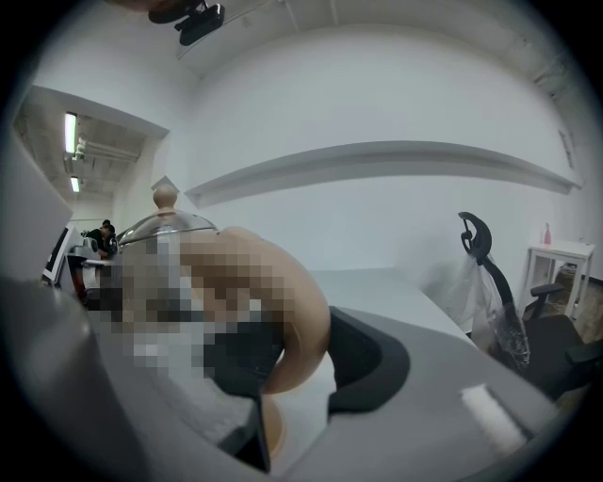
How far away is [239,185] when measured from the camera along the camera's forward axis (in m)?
1.021

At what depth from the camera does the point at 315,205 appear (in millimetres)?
883

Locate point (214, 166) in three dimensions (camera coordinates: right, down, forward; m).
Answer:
(-0.656, -0.548, 0.898)

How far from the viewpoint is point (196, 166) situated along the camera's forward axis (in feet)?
3.139

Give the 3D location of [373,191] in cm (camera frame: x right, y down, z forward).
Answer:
(42.5, -28.7, 77.7)

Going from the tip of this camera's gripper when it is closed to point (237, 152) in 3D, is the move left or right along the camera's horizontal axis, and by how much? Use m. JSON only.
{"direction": "left", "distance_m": 0.431}

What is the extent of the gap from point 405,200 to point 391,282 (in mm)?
497

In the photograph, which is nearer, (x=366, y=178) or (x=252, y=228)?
(x=366, y=178)

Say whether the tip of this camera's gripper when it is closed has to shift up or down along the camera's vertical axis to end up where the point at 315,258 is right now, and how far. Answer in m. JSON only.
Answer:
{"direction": "down", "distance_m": 0.071}

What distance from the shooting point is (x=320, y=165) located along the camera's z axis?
843 mm

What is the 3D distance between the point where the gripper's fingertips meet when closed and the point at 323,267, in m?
0.831

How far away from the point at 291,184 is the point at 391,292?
832mm

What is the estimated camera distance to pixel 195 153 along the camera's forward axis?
957 mm

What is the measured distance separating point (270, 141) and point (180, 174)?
3.002 feet

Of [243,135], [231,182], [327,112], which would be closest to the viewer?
[327,112]

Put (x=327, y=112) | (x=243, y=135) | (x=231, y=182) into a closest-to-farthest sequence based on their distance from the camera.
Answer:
(x=327, y=112), (x=243, y=135), (x=231, y=182)

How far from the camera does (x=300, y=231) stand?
3.047 ft

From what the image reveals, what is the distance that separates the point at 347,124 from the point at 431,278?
1061mm

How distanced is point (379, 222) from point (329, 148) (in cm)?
51.3

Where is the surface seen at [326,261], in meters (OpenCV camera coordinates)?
(0.155, 0.140, 0.904)

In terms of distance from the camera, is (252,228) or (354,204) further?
(252,228)

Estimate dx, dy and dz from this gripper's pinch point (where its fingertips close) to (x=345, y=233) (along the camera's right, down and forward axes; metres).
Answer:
(0.270, -0.087, 0.746)

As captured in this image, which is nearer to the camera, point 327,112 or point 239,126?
point 327,112

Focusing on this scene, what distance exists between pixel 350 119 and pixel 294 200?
1.935 ft

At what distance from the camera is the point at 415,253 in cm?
74.2

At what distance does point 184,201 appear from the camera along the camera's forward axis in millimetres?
1050

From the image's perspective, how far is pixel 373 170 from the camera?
0.761 m
